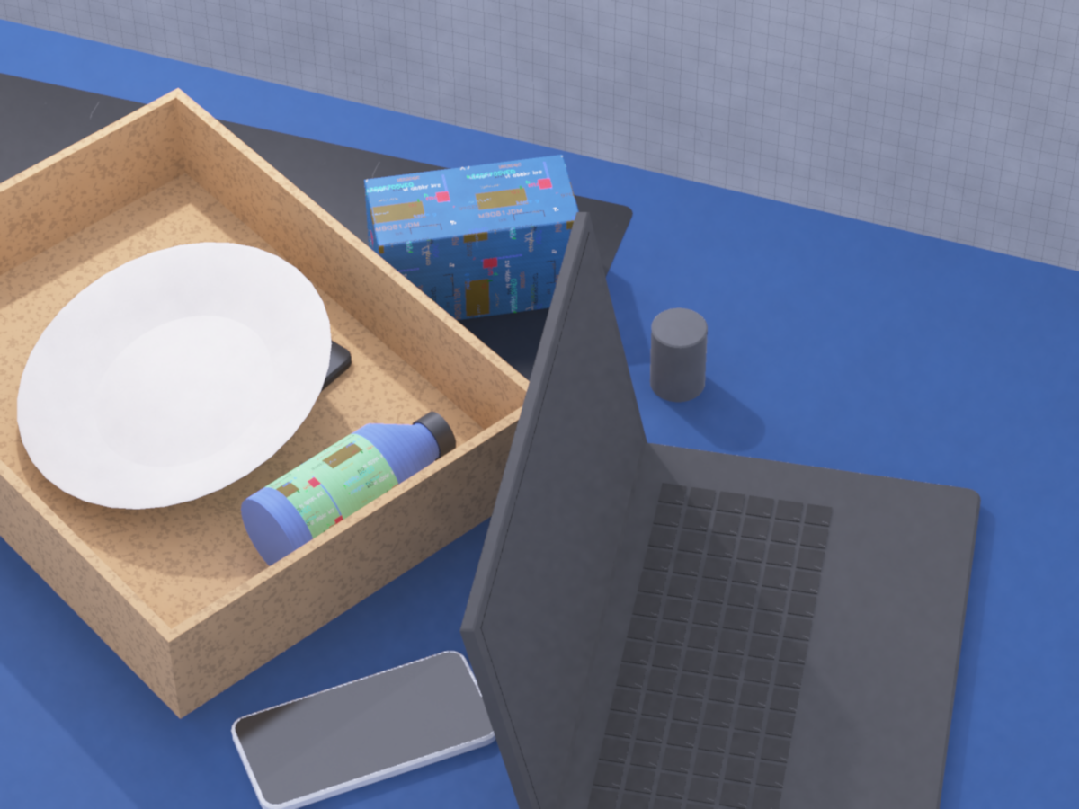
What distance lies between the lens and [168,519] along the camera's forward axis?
196.2 cm

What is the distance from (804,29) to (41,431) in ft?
2.467

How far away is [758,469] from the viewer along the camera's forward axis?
197.6 cm

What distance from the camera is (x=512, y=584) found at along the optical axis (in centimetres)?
170.0

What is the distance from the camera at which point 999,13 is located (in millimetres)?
2339

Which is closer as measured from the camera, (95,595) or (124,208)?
(95,595)

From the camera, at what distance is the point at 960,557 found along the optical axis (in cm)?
192.4

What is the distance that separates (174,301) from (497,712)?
1.629 ft

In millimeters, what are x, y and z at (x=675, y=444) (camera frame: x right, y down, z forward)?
(90, 26, 2008)

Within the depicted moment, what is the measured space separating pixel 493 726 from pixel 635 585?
245 mm

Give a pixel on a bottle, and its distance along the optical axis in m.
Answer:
(341, 483), 1.906 m

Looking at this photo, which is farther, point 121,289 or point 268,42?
point 268,42

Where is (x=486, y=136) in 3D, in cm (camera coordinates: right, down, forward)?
(-3.8, -19.6, 221.7)

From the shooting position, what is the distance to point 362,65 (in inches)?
102.84

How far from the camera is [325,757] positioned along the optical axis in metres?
1.825

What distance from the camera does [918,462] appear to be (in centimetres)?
199.6

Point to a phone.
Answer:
(362, 732)

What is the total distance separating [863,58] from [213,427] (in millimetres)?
702

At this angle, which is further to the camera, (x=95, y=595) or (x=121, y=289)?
(x=121, y=289)
